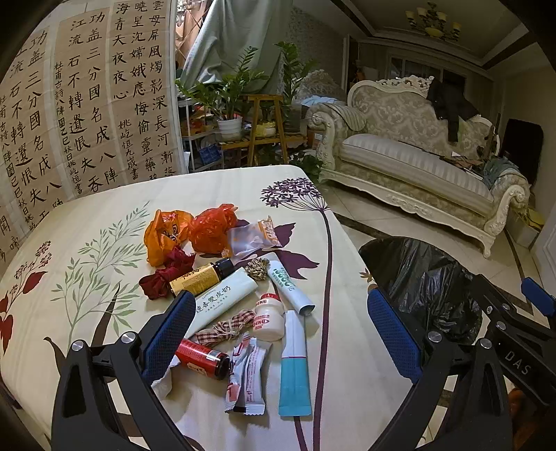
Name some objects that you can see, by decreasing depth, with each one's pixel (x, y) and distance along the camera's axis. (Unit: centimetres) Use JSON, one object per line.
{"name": "black trash bag", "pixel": [418, 278], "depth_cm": 37.3}
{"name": "orange plastic bag", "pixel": [168, 230], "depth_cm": 24.4}
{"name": "orange plastic bag", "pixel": [208, 229], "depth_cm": 23.1}
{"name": "teal and white tube", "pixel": [276, 272], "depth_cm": 21.7}
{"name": "yellow bottle", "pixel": [197, 281], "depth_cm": 19.5}
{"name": "dark red cloth", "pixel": [155, 286], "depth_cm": 18.7}
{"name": "white snack packet", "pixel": [215, 300], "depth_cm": 18.7}
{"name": "small white plastic bottle", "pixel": [268, 324], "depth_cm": 15.8}
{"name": "white snack packet", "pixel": [240, 352], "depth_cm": 15.1}
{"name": "red cylindrical bottle", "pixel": [212, 363], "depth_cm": 13.0}
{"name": "teal and white tube", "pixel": [295, 400], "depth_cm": 12.3}
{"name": "white snack packet", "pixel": [250, 401], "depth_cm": 11.7}

